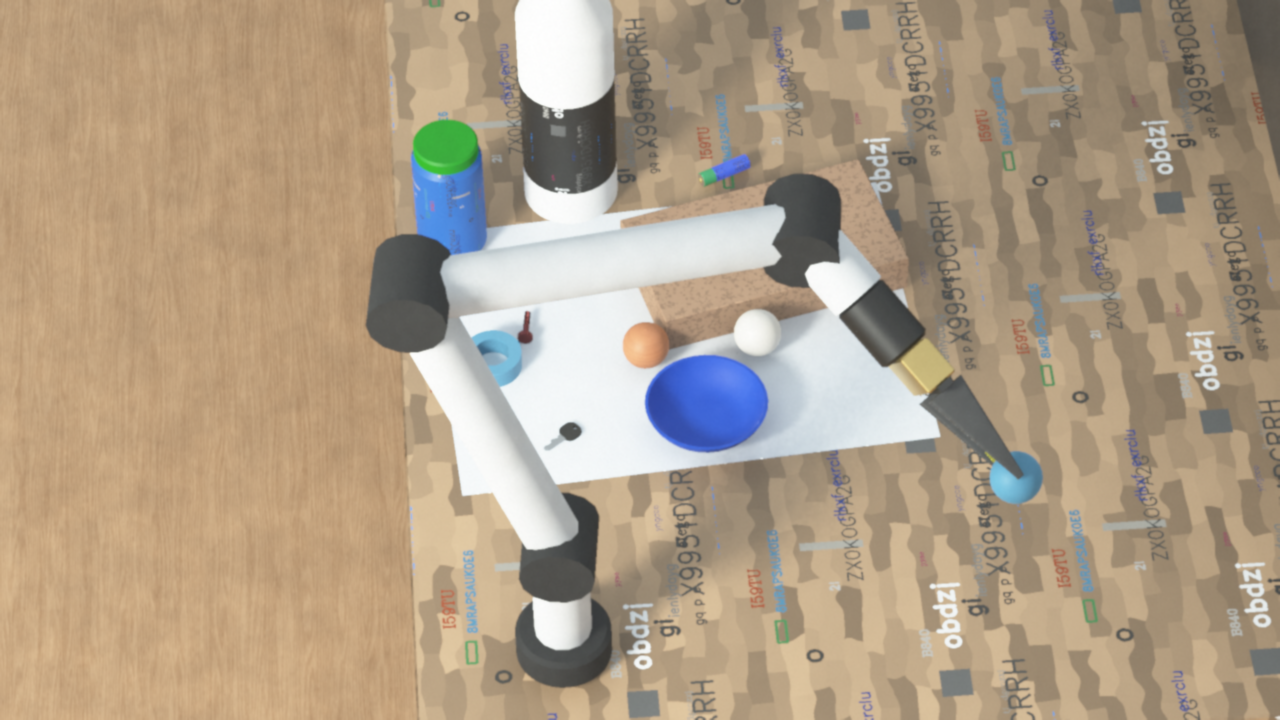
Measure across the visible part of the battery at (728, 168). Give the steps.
Real span ≈ 5.2 cm
Edges: (699, 180), (748, 160)
Span in the image = √((748 - 699)² + (180 - 160)²) = 53 px
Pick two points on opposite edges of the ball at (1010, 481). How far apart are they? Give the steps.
Real span ≈ 4.3 cm
Edges: (994, 491), (1039, 464)
Span in the image = √((1039 - 994)² + (491 - 464)²) = 52 px
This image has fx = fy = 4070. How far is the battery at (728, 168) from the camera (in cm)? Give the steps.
Depth = focal length · real span / span in the image = 4070 · 5.2 / 53 = 399.3 cm
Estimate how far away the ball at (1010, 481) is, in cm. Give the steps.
Depth = focal length · real span / span in the image = 4070 · 4.3 / 52 = 336.6 cm
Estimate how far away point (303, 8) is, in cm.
527.0
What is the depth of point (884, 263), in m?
3.733
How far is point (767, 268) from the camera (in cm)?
327.4
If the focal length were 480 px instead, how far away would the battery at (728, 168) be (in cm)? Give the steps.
Depth = focal length · real span / span in the image = 480 · 5.2 / 53 = 47.1 cm
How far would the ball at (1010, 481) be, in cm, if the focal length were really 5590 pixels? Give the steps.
Depth = focal length · real span / span in the image = 5590 · 4.3 / 52 = 462.2 cm
